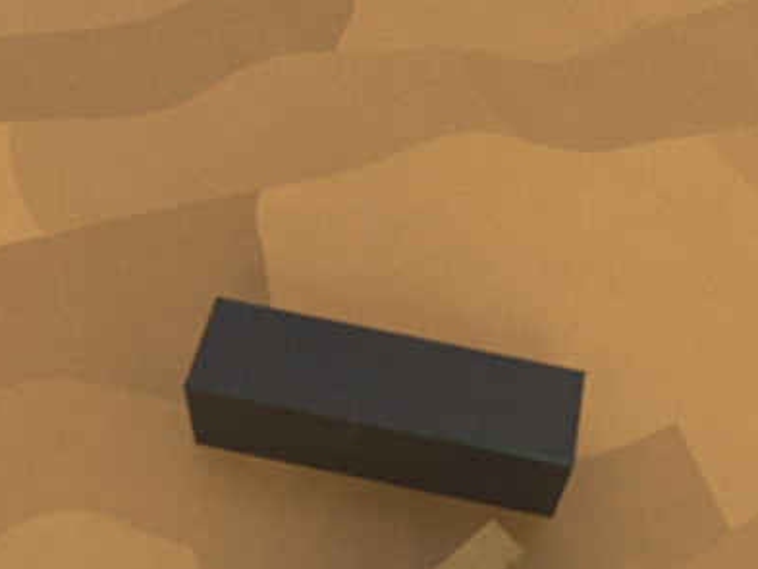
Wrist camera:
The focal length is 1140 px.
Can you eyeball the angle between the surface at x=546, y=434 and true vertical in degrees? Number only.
90
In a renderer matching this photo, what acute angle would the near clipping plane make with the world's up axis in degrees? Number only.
56
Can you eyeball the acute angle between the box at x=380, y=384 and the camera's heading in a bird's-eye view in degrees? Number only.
81
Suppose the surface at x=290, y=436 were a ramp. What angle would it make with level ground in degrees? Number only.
90
